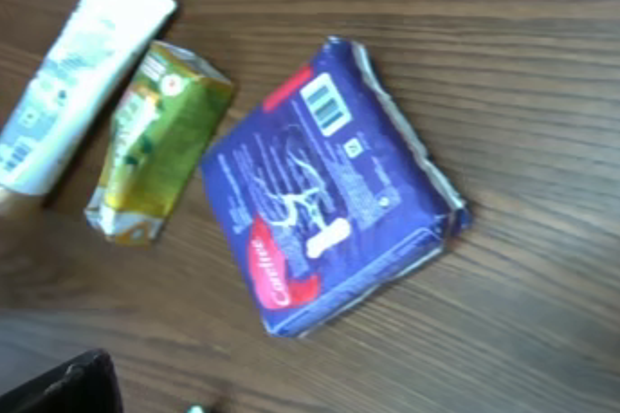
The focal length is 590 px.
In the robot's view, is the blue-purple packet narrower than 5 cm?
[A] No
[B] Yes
[A] No
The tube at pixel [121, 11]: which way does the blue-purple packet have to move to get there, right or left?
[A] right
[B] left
[B] left
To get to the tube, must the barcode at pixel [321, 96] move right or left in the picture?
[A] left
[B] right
[A] left
